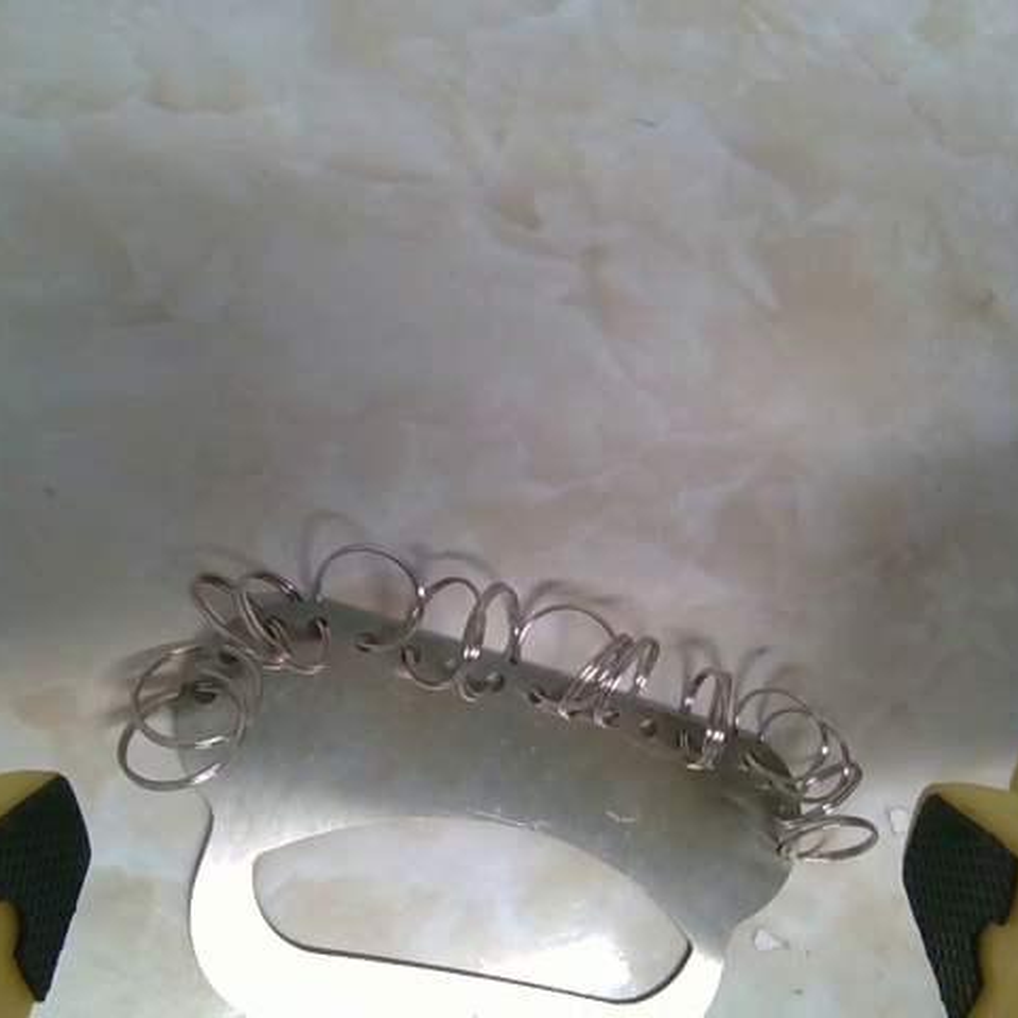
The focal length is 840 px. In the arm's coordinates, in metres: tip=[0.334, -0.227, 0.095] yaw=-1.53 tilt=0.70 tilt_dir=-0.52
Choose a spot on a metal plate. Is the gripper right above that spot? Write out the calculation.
Metal plate: pixel (353, 747)
Spot straight below the gripper: (327, 731)
Error right in the image ≈ 0.006 m
Error up in the image ≈ -0.004 m
Image right, in the arm's axes = (cos(yaw), sin(yaw)) = (cos(-1.53), sin(-1.53)) = (0.041, -0.999)
Image up, in the arm's axes = (-sin(yaw), cos(yaw)) = (0.999, 0.041)
Move = error right × image right + error up × image up = 0.006 × (0.041, -0.999) + (-0.004) × (0.999, 0.041) = (-0.004, -0.006) m
Goal = tip + move = (0.334, -0.227) + (-0.004, -0.006) = (0.330, -0.233) m
Distance to move = √((-0.004)² + (-0.006)²) = 0.007 m
Lined up (within 0.02 m)? 0.007 < 0.02, so yes
